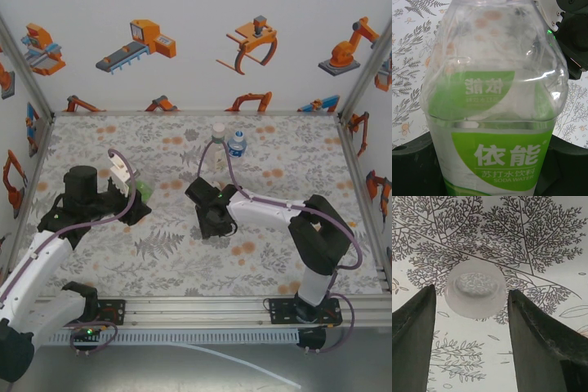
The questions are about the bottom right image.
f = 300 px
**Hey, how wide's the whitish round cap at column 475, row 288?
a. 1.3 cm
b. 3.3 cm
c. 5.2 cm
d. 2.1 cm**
b

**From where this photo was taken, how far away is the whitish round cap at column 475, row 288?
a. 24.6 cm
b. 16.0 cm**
b

